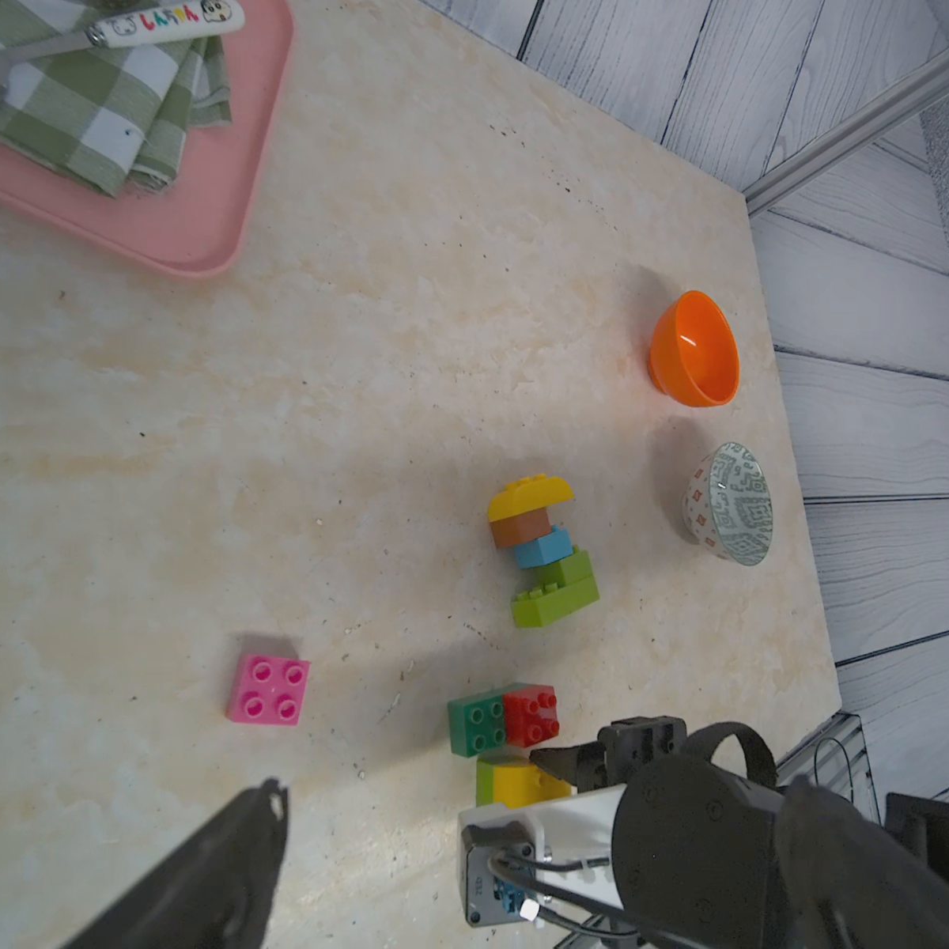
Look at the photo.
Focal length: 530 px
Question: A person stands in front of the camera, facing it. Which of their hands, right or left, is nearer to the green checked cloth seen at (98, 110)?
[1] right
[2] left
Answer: 1

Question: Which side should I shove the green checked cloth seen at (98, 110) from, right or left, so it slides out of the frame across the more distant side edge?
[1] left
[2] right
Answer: 1

